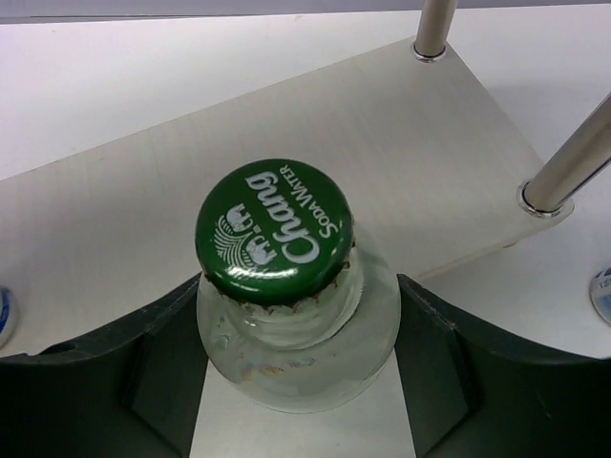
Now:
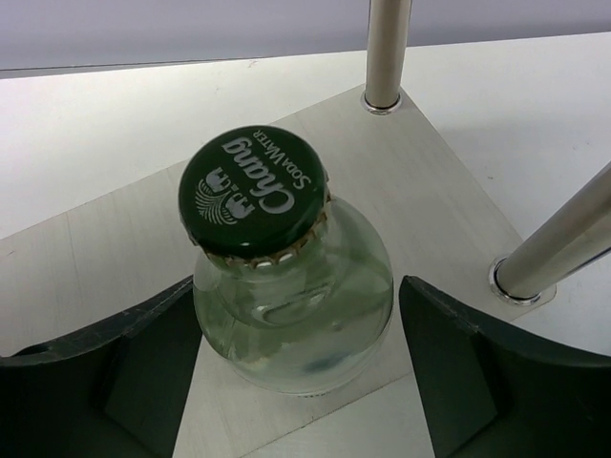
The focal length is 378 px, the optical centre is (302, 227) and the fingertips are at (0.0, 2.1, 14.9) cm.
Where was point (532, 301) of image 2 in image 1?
[553, 214]
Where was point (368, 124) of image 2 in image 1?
[416, 70]
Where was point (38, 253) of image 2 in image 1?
[126, 161]
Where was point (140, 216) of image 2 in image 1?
[215, 134]
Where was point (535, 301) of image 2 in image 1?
[555, 214]
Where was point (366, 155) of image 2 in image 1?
[414, 94]
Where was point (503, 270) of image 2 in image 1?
[529, 189]
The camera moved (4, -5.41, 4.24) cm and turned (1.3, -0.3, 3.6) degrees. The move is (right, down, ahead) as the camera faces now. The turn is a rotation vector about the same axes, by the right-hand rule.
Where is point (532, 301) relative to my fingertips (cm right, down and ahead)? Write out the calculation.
In image 1: (553, 214)
Lens distortion: small
With the camera's turn undone = (553, 214) rotated by (-1.3, 0.3, -3.6) degrees = (555, 207)
Shift in y = 207 − 301 = -94 px
Pixels from centre = 207 − 227 = -20 px
Depth = (focal length × move down − pixels from centre × move ahead) ÷ shift = (378 × (-5.41) − (-20) × 4.24) ÷ (-94) = (-2044.98 − (-84.8)) ÷ (-94) = -1960.18 ÷ (-94) = 20.9 cm
Right of the camera ≈ 12.9 cm
Down from the camera ≈ 4.1 cm
Offset = (right, down, depth) − fingertips = (12.9, 4.1, 20.9) − (0.0, 2.1, 14.9) = (12.9, 2.0, 6.0) cm
Between the fingers? no
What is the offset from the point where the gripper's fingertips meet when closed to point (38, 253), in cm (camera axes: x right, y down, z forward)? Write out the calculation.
In image 1: (126, 161)
Lens distortion: small
With the camera's turn undone = (126, 161) rotated by (-1.3, 0.3, -3.6) degrees = (125, 181)
Shift in x = 125 − 38 = 87 px
Pixels from centre = 125 − 302 = -177 px
Depth = (focal length × move right − pixels from centre × move ahead) ÷ shift = (378 × 4 − (-177) × 4.24) ÷ 87 = (1512 − (-750.48)) ÷ 87 = 2262.48 ÷ 87 = 26.0 cm
Right of the camera ≈ -18.4 cm
Down from the camera ≈ 1.8 cm
Offset = (right, down, depth) − fingertips = (-18.4, 1.8, 26.0) − (0.0, 2.1, 14.9) = (-18.4, -0.3, 11.1) cm
Between the fingers? no
